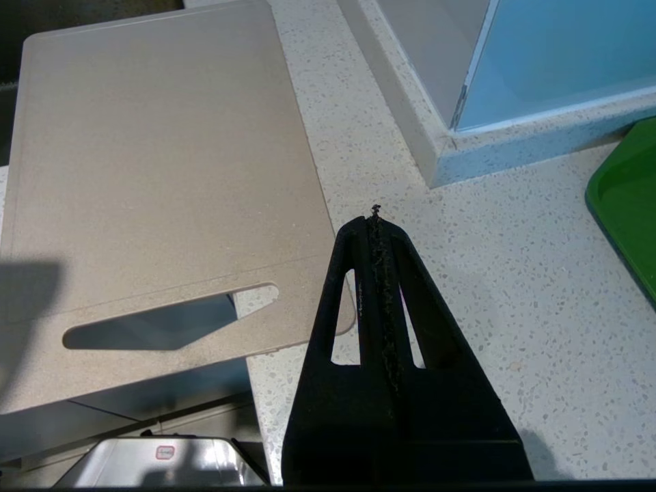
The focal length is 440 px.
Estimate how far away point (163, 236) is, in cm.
34.9
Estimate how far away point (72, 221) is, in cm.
36.0
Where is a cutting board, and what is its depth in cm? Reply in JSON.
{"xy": [167, 209], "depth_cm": 36.2}
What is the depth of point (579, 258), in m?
0.342
